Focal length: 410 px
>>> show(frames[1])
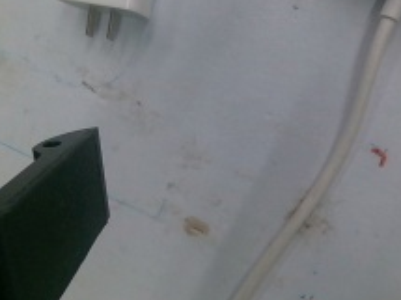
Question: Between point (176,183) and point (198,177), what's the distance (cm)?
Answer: 1.4 centimeters

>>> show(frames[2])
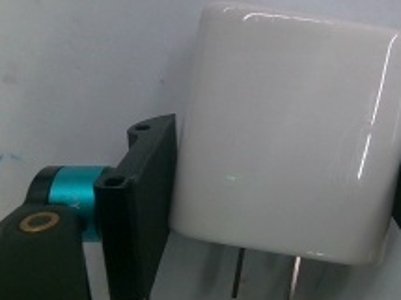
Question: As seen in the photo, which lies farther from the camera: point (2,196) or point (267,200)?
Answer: point (2,196)

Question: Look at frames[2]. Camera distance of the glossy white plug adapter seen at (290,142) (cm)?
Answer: 7.5 centimeters

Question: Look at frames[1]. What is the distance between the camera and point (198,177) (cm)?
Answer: 23.7 centimeters

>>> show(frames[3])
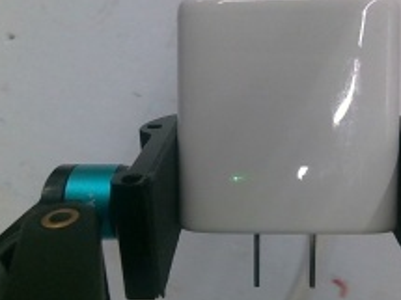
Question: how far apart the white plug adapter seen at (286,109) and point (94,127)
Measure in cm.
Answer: 20.2 centimeters

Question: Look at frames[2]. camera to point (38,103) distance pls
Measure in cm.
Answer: 11.3 centimeters

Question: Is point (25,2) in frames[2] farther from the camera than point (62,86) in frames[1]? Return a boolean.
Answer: false

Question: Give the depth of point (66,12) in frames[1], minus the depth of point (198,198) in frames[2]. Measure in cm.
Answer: 16.9 centimeters

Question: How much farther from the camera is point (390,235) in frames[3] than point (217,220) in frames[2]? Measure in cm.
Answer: 14.6 centimeters

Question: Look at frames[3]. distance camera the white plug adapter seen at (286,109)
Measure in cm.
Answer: 8.7 centimeters

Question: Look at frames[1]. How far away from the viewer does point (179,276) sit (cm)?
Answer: 24.6 centimeters

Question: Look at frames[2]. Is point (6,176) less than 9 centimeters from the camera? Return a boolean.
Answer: false

